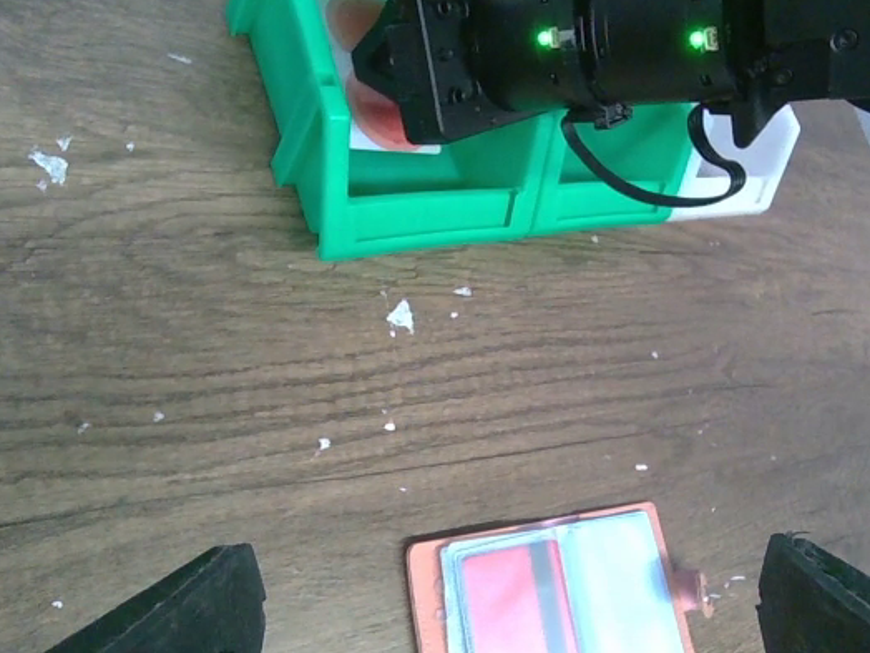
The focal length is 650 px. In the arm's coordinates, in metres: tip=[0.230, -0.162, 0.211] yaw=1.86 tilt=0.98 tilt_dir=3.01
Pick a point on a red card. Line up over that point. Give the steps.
Red card: pixel (510, 627)
Going straight down, the gripper lands at: (243, 616)
Error right in the picture ≈ 0.117 m
Error up in the picture ≈ -0.003 m
Picture right, in the arm's axes = (cos(yaw), sin(yaw)) = (cos(1.86), sin(1.86)) = (-0.285, 0.958)
Picture up, in the arm's axes = (-sin(yaw), cos(yaw)) = (-0.958, -0.285)
Move = error right · picture right + error up · picture up = 0.117 · (-0.285, 0.958) + (-0.003) · (-0.958, -0.285) = (-0.030, 0.113) m
New position = tip + move = (0.230, -0.162) + (-0.030, 0.113) = (0.200, -0.049) m
Length of the move = √((-0.030)² + 0.113²) = 0.117 m
Lined up before the move (within 0.02 m)? 0.117 ≥ 0.02, so no
